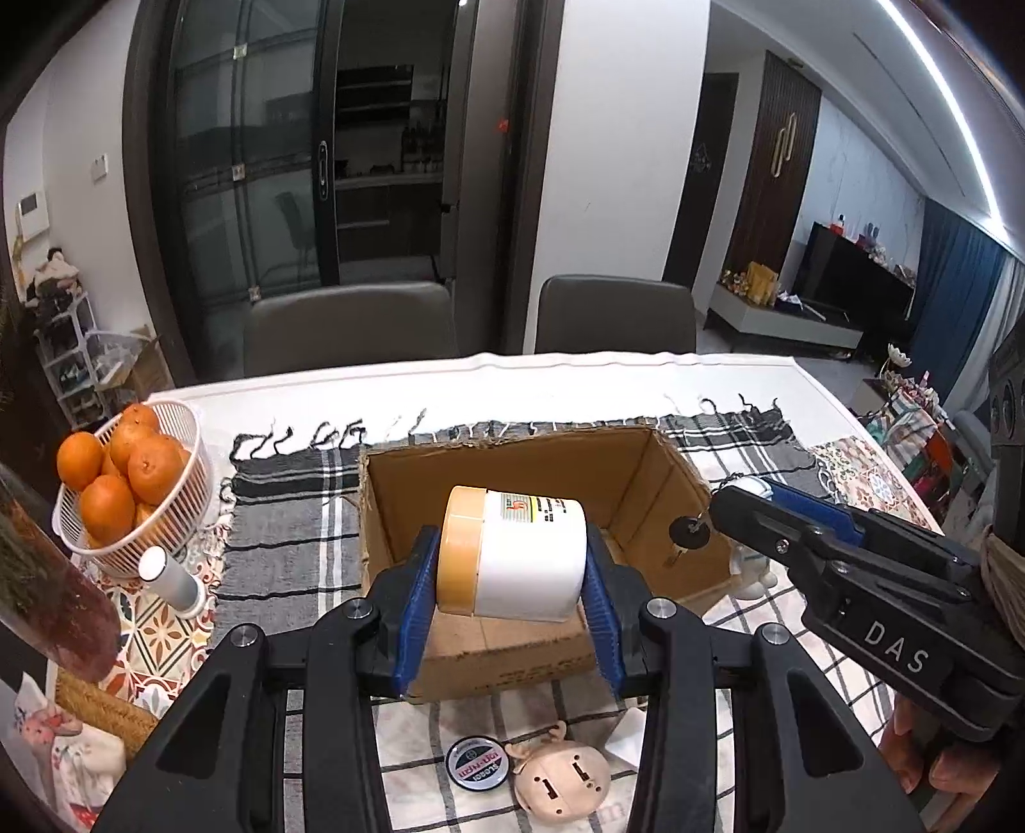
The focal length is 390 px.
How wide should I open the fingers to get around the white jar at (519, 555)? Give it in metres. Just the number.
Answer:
0.039
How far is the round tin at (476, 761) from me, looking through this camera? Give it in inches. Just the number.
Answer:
8.5
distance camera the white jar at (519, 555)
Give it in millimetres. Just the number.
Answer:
100
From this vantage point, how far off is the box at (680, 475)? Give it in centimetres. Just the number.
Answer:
28.5
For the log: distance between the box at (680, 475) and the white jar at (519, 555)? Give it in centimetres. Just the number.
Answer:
22.6
